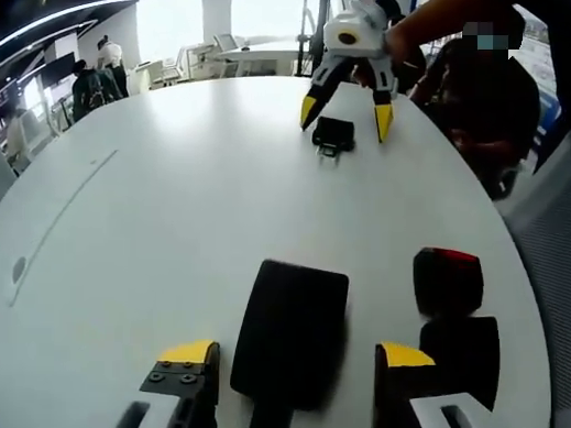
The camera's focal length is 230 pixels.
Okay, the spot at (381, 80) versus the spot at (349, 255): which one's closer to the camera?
The spot at (349, 255)
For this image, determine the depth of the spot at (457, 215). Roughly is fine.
200 mm
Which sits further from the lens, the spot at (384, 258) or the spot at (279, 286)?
The spot at (384, 258)
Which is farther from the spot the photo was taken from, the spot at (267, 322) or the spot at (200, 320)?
The spot at (200, 320)
